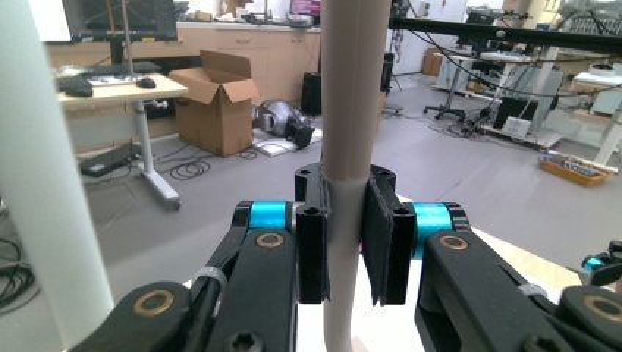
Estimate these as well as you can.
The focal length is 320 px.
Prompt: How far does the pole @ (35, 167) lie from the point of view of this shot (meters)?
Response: It's roughly 0.09 meters from the lens.

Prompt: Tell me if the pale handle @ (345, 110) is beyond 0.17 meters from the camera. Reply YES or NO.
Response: NO

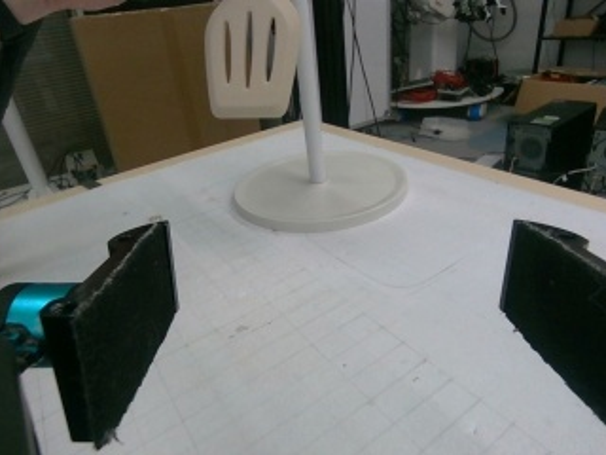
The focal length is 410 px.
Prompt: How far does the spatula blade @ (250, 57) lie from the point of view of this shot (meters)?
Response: It's roughly 0.30 meters from the lens.

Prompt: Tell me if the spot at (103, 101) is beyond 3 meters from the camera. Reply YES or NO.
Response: NO

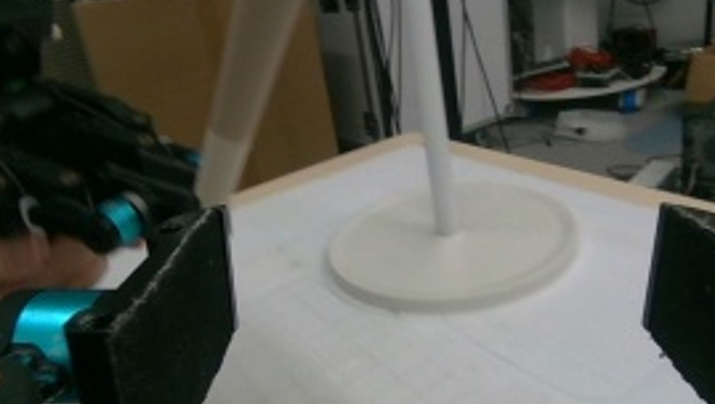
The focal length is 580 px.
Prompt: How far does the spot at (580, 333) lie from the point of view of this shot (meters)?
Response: It's roughly 0.35 meters from the lens.

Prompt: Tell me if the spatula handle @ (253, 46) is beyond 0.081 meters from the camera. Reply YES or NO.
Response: YES

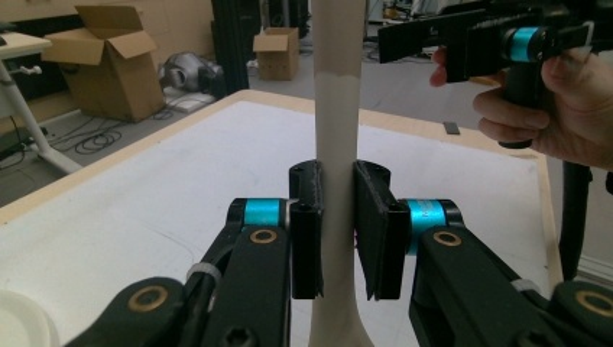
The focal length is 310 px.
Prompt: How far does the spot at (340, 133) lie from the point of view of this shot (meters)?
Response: It's roughly 0.09 meters from the lens.

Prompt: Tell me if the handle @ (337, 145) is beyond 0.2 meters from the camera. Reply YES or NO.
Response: NO

